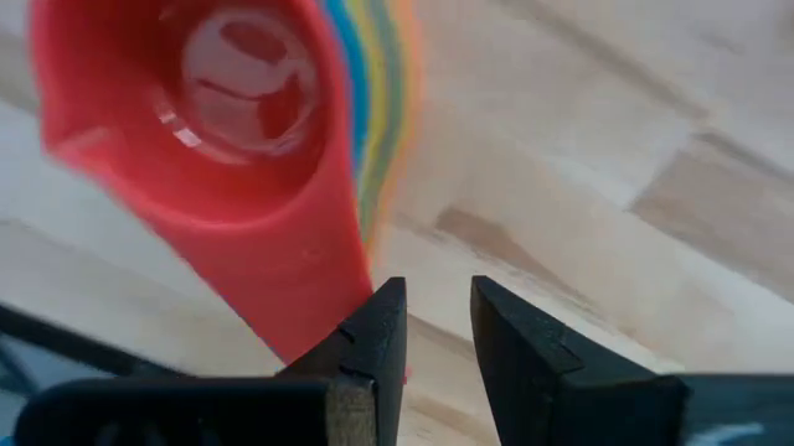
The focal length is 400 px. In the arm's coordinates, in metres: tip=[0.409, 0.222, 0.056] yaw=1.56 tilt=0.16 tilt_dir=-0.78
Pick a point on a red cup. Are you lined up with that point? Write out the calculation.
Red cup: pixel (194, 86)
Going straight down, the gripper lands at: (447, 203)
Offset right in the image ≈ -0.088 m
Offset up in the image ≈ 0.046 m
Image right, in the arm's axes = (cos(yaw), sin(yaw)) = (cos(1.56), sin(1.56)) = (0.011, 1.000)
Image up, in the arm's axes = (-sin(yaw), cos(yaw)) = (-1.000, 0.011)
Move = offset right · image right + offset up · image up = -0.088 · (0.011, 1.000) + 0.046 · (-1.000, 0.011) = (-0.047, -0.087) m
Target = tip + move = (0.409, 0.222) + (-0.047, -0.087) = (0.362, 0.135) m
Distance to move = √((-0.047)² + (-0.087)²) = 0.099 m
Lined up (within 0.02 m)? 0.099 ≥ 0.02, so no
